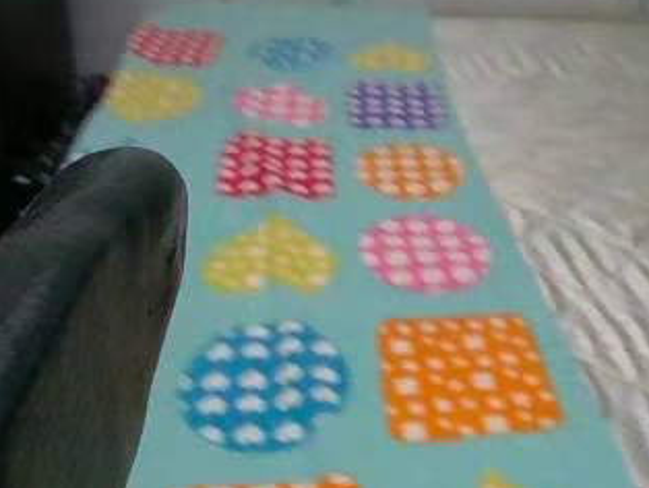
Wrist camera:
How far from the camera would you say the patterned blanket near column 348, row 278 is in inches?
31.9 inches

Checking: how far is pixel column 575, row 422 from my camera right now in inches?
25.8 inches

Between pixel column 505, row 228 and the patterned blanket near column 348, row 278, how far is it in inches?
7.5 inches

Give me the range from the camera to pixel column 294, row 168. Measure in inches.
38.5 inches

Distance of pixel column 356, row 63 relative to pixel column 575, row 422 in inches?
28.6 inches

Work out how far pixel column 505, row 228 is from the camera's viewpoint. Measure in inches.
34.8 inches

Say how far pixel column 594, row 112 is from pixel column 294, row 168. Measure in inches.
17.6 inches

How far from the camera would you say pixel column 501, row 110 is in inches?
44.6 inches

